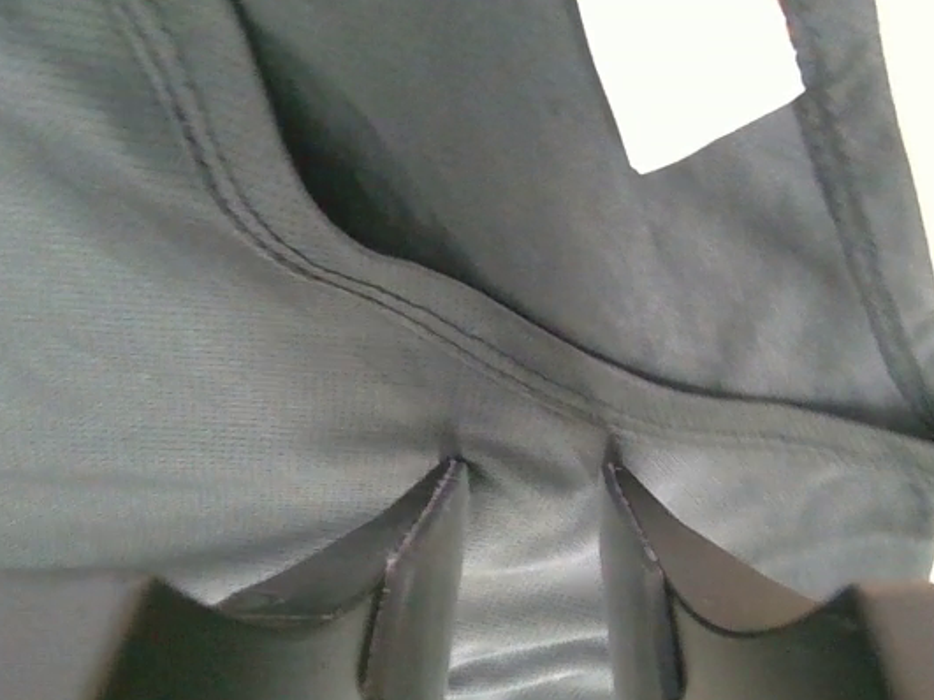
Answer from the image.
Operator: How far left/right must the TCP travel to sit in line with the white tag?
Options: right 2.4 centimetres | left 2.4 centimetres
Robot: right 2.4 centimetres
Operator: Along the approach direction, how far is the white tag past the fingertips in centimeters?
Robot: 1.9 centimetres
